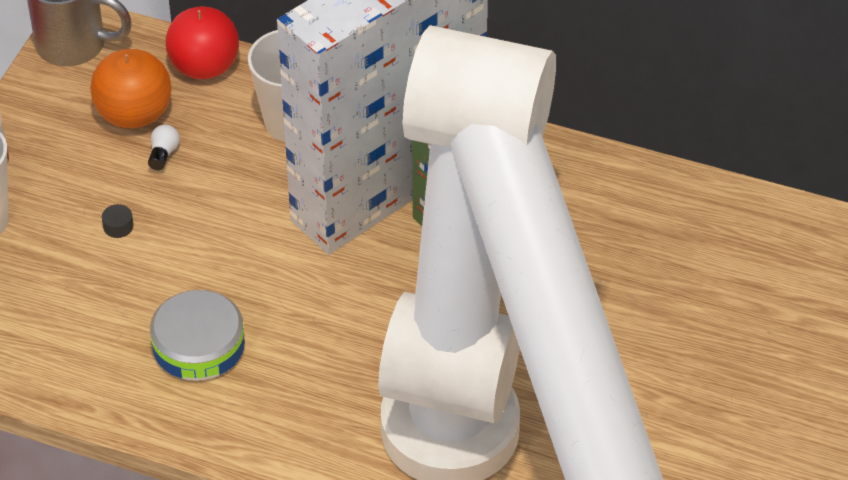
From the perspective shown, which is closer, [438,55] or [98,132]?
[438,55]

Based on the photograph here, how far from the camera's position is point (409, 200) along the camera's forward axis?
93.38 inches

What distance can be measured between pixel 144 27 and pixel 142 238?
285 millimetres

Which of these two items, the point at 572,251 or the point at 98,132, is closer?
the point at 572,251

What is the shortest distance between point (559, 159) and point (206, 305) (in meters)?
0.395

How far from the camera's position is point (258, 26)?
2887 millimetres

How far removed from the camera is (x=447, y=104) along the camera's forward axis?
1.934 m

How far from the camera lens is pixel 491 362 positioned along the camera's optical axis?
6.763 ft

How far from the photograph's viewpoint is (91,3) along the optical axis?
245.1cm

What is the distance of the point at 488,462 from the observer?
2.144 meters

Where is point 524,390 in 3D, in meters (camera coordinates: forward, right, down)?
(2.228, 0.091, 0.137)

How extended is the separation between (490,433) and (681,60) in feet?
2.224

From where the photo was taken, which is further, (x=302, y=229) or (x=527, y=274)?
(x=302, y=229)

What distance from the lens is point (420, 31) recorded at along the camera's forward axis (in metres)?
2.210

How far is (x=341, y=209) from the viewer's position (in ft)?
7.540

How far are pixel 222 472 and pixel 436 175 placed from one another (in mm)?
366

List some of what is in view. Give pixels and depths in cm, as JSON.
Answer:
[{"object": "can", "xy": [197, 335], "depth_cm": 222.5}, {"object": "box", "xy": [354, 107], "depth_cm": 221.1}]

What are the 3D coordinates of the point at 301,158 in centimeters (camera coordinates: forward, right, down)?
(226.5, -11.3, -7.5)
